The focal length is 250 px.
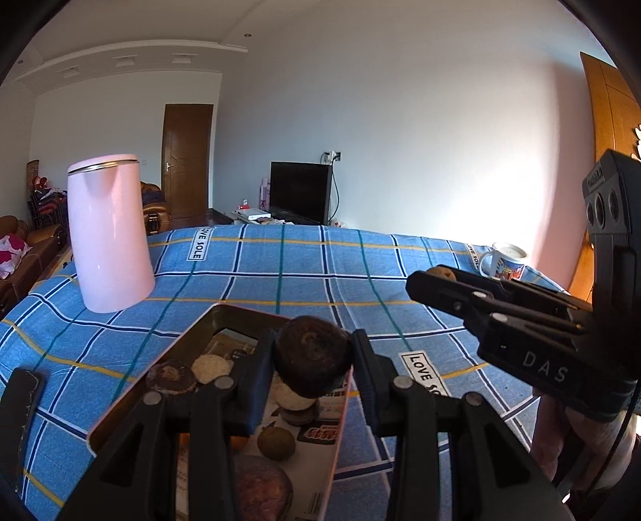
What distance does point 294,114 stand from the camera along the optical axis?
1.96 metres

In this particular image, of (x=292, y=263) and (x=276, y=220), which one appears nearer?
(x=292, y=263)

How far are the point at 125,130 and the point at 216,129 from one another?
5.449 ft

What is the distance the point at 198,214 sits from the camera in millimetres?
4082

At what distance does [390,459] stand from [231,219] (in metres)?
3.72

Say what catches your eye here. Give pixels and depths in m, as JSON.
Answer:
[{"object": "pink rectangular tin box", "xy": [194, 342], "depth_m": 0.212}, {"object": "printed mug", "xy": [505, 261], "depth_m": 0.407}, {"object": "tall pink kettle", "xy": [108, 237], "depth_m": 0.238}, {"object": "small greenish-brown fruit", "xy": [277, 441], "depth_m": 0.136}]

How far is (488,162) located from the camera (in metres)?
0.92

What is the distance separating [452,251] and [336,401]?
0.47m

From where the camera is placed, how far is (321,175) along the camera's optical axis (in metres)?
1.62

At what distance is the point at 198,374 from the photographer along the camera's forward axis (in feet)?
0.56

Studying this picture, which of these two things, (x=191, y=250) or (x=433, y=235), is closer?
(x=191, y=250)

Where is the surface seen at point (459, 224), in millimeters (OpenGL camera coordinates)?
(792, 273, -1144)

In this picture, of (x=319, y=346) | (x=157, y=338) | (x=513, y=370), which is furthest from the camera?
(x=157, y=338)

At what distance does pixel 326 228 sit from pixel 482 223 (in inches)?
40.34

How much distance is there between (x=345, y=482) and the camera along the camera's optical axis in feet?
0.41

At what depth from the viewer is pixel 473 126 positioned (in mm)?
908

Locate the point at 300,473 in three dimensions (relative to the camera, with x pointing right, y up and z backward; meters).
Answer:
(-0.009, -0.140, -0.130)

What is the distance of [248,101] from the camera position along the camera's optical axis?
2.57 meters
